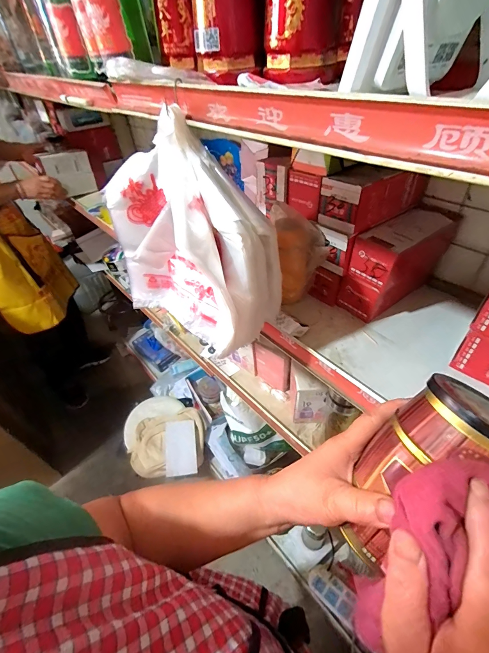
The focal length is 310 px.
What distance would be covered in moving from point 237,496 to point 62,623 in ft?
0.488

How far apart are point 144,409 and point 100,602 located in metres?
1.192

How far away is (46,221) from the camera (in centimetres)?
201.5

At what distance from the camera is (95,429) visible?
1.561m

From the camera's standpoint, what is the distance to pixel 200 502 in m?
0.289

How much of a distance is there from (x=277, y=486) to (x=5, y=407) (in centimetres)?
164.3

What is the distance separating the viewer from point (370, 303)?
19.22 inches

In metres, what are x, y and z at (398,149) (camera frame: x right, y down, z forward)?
(0.100, -0.115, 0.200)

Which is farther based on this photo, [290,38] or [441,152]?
[290,38]

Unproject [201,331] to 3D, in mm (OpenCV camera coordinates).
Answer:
(-62, 7, 443)

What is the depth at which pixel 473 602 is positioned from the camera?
14.9 cm

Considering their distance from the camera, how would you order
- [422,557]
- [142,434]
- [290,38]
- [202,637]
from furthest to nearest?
[142,434]
[290,38]
[202,637]
[422,557]

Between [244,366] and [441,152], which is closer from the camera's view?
[441,152]

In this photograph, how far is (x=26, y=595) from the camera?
0.490 feet

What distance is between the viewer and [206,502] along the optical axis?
0.940ft

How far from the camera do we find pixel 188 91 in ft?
1.025

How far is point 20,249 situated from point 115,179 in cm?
103.4

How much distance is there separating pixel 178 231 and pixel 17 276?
1186mm

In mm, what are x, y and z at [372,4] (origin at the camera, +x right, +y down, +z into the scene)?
(77, -194, 186)

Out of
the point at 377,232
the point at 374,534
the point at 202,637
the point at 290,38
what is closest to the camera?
the point at 202,637

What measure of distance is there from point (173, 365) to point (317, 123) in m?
1.442

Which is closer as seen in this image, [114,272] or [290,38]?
[290,38]

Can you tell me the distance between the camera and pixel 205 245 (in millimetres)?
334
